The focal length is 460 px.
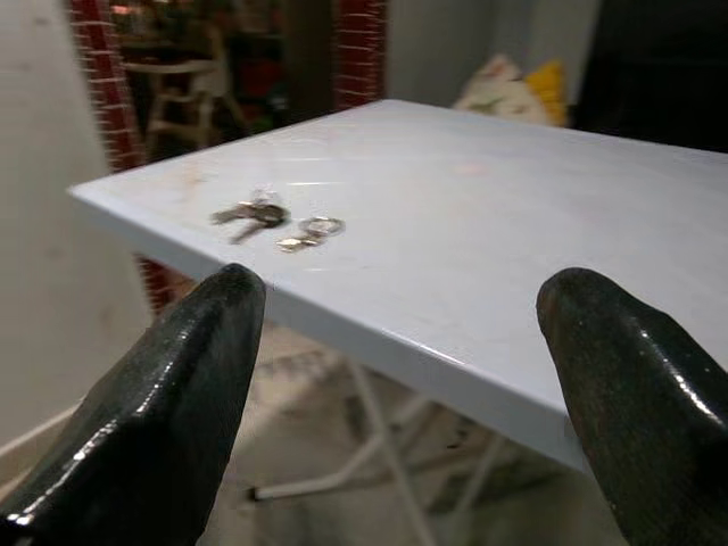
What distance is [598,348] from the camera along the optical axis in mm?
78

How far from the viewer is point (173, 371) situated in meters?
0.06

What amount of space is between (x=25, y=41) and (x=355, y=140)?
0.62m

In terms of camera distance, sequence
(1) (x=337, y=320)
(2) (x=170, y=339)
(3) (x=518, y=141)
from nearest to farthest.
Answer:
1. (2) (x=170, y=339)
2. (1) (x=337, y=320)
3. (3) (x=518, y=141)

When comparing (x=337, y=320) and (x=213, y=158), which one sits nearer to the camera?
(x=337, y=320)

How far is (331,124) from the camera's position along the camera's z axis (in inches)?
34.64

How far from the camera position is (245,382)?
0.290 ft

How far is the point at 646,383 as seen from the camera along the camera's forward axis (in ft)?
0.22

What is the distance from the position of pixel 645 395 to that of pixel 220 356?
64 millimetres

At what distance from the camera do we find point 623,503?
0.234ft

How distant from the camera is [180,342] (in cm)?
6.8

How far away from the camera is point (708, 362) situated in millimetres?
66

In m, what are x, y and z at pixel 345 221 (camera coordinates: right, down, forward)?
(-0.019, -0.050, 0.488)

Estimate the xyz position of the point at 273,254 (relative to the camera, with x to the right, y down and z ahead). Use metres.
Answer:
(-0.083, -0.013, 0.425)

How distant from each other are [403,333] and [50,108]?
89.6 centimetres

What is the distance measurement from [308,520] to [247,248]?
2.253ft

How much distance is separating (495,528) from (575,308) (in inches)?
37.56

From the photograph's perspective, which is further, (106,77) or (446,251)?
(106,77)

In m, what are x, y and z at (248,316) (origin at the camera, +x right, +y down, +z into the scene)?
(-0.022, 0.009, 0.089)

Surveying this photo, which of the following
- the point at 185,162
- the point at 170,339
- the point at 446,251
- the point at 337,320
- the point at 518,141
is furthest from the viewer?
the point at 518,141

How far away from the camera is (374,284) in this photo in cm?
38.1

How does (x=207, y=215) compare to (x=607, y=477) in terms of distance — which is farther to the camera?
(x=207, y=215)

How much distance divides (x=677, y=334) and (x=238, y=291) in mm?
73
